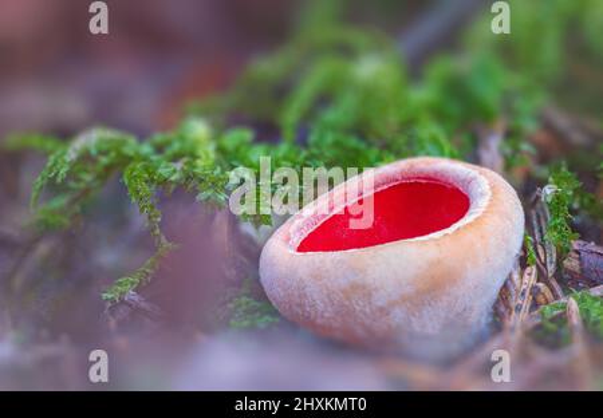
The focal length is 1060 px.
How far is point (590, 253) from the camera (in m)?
0.131
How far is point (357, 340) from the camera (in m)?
0.117
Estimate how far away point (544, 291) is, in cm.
12.7
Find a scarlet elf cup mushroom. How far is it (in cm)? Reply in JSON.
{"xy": [397, 253], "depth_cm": 11.1}
